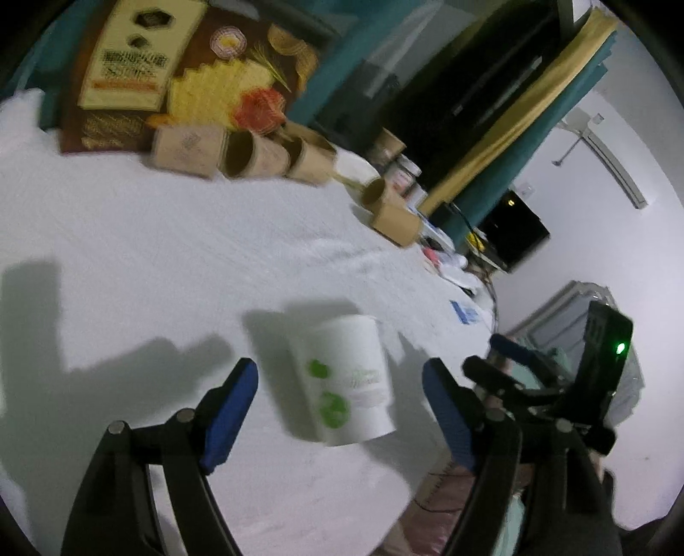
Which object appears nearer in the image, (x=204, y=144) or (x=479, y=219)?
(x=204, y=144)

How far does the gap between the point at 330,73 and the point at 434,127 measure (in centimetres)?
80.7

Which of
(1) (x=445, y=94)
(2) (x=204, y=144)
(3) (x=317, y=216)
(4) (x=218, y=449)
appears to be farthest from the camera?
(1) (x=445, y=94)

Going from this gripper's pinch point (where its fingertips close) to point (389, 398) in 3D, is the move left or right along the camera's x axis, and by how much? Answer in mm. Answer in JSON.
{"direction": "right", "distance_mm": 35}

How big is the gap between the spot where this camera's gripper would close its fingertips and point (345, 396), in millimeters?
43

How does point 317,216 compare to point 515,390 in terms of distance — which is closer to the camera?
point 515,390

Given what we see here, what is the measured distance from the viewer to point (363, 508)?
0.504 feet

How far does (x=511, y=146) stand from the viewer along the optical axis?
32.85 inches

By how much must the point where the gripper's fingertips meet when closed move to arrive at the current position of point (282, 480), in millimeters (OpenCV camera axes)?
(-38, 94, 10)

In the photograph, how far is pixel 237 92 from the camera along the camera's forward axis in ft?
0.85

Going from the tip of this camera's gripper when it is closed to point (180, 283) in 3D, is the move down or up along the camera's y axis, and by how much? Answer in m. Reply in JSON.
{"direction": "up", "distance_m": 0.041}

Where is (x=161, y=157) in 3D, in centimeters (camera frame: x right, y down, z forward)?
(-21.0, -15.8, 22.8)

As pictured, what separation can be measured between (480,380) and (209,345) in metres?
0.21

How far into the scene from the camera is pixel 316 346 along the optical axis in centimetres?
16.7

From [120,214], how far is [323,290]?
23.6 centimetres

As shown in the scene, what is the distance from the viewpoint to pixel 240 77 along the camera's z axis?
0.793 ft

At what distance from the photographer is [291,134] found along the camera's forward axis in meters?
0.46

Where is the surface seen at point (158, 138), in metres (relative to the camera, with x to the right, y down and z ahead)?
(-0.210, -0.177, 0.213)

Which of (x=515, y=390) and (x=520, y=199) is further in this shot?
(x=520, y=199)

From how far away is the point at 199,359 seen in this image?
0.540 feet

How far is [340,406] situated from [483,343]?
1.415ft

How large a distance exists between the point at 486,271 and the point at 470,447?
171.6 centimetres

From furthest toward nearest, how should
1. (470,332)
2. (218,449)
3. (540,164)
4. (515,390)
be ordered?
(540,164)
(470,332)
(515,390)
(218,449)

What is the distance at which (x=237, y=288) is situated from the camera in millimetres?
224

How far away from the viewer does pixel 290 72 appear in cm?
27.3

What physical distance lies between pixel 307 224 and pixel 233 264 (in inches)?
5.89

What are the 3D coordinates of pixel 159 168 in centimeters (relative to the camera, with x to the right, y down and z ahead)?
(-22.7, -15.4, 24.8)
